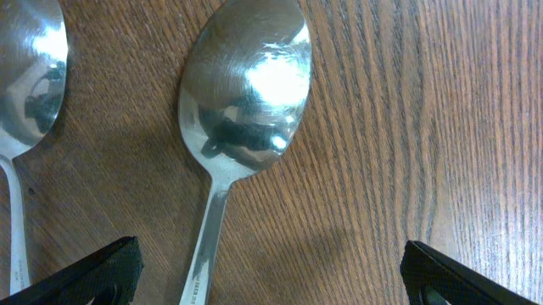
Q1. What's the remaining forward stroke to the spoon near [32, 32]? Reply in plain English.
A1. About 1.3 inches, forward only.

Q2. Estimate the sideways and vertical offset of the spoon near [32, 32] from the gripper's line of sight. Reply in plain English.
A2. 3.3 inches to the left and 2.7 inches up to line up with the spoon near [32, 32].

